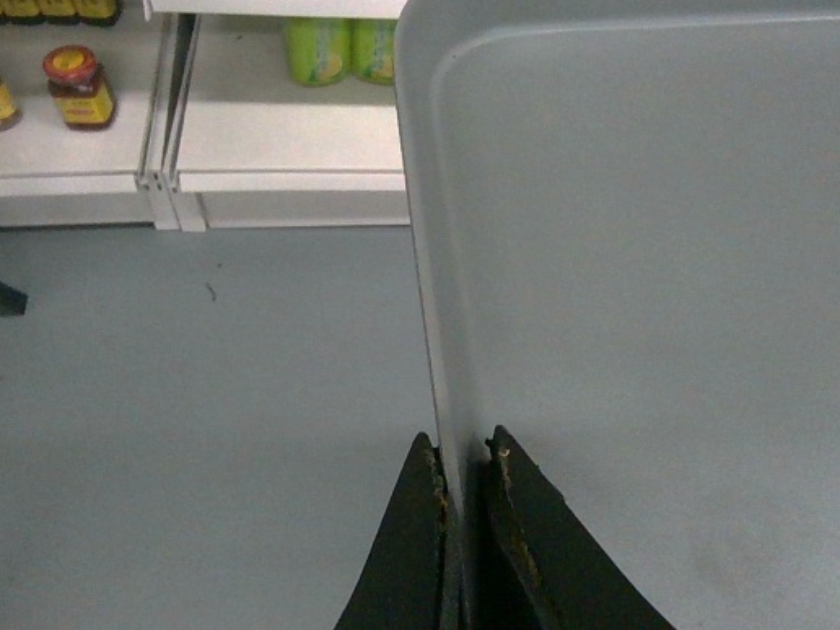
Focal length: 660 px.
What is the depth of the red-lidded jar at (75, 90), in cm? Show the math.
Real span ≈ 7.8 cm
Opposite edges: (54, 99), (105, 78)
Span in the image = √((105 - 54)² + (99 - 78)²) = 55 px
Depth = focal length · real span / span in the image = 660 · 7.8 / 55 = 93.6 cm
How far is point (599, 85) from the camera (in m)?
0.146
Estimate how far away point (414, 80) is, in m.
0.138
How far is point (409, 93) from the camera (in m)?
0.133
